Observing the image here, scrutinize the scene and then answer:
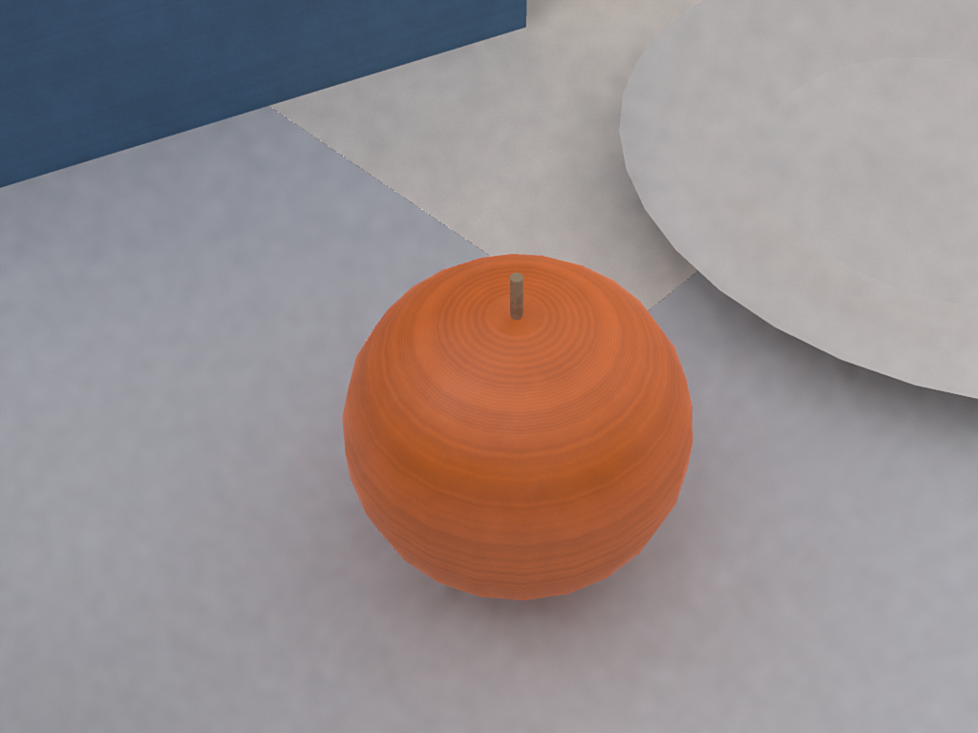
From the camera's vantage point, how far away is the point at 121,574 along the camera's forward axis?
252mm

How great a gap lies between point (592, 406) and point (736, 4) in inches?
8.97

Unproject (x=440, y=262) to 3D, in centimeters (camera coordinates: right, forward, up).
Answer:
(-1.4, 31.7, 3.0)

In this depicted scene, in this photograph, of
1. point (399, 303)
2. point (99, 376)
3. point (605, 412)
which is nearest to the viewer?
point (605, 412)

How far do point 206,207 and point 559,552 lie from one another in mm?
184

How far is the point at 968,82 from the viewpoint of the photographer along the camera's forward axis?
0.361 metres

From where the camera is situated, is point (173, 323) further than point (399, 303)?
Yes

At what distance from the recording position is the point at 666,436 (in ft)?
0.691

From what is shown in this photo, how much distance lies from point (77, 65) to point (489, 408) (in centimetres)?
20.3

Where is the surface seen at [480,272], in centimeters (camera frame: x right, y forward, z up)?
(-0.2, 22.0, 1.9)

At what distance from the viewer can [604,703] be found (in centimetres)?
22.9

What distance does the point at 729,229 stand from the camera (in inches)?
12.02

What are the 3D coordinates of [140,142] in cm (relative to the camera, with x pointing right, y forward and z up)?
(-11.3, 35.5, 7.3)

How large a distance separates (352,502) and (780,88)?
0.668ft

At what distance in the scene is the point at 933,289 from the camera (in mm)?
300

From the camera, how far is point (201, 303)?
30.8 cm

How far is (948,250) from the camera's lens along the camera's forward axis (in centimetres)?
30.9

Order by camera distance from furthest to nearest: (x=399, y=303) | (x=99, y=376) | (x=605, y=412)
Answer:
1. (x=99, y=376)
2. (x=399, y=303)
3. (x=605, y=412)

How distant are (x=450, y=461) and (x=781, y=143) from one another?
194mm

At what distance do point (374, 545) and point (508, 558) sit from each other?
5.8 centimetres

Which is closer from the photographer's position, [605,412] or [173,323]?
[605,412]

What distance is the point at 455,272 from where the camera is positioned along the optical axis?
22.4cm
